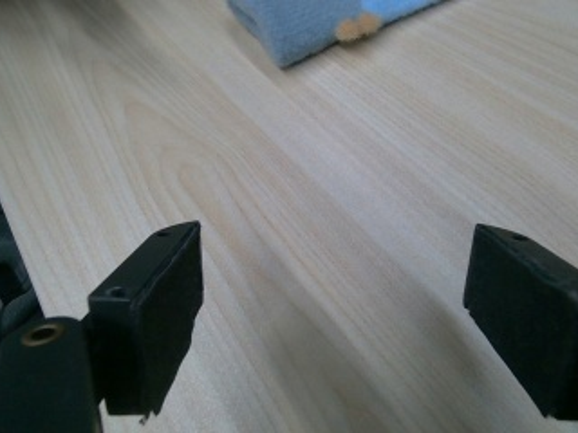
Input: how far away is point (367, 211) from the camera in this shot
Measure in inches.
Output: 5.4 in.
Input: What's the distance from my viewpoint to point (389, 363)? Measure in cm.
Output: 11.3 cm.
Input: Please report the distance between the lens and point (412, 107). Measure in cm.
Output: 15.4 cm.
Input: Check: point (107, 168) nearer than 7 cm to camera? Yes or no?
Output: No.
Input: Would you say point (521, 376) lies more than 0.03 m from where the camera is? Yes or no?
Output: Yes.
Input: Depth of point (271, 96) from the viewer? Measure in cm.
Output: 17.0 cm.
